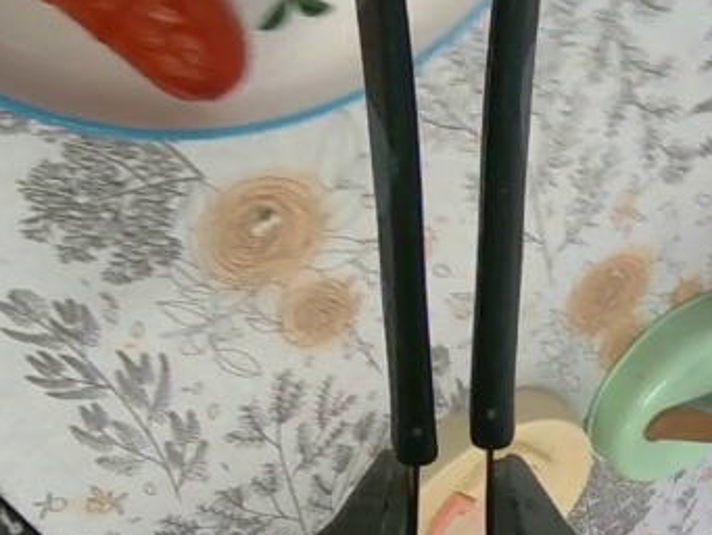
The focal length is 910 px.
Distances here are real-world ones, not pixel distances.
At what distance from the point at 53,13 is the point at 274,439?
0.177 metres

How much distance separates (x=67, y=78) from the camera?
208mm

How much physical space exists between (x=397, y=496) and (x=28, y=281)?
168mm

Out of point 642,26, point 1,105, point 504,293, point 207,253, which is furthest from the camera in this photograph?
point 642,26

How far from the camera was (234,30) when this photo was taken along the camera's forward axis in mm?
208

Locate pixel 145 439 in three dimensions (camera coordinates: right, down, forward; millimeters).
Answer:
(-69, 57, 303)

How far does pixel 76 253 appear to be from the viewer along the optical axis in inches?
10.04

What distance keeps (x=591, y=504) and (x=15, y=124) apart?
37.4 cm

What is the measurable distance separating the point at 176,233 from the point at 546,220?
0.466 feet

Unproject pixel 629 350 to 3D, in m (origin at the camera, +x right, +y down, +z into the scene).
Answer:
(0.129, 0.039, 0.414)

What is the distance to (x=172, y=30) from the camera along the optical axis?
0.197 meters

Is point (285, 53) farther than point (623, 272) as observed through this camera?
No

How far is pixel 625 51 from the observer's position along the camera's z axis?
12.16 inches

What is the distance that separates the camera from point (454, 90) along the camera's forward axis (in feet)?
0.931

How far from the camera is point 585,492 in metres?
0.473

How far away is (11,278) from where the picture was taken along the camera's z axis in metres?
0.250

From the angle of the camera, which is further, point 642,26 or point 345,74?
point 642,26

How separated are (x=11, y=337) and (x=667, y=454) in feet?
1.051

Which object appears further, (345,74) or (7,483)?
(7,483)

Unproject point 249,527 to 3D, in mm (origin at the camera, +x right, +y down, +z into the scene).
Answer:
(-42, 103, 355)

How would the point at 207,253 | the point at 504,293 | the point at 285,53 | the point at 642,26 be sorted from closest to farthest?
the point at 504,293
the point at 285,53
the point at 207,253
the point at 642,26

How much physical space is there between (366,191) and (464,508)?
0.170 m

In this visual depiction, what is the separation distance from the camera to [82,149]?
0.240 metres
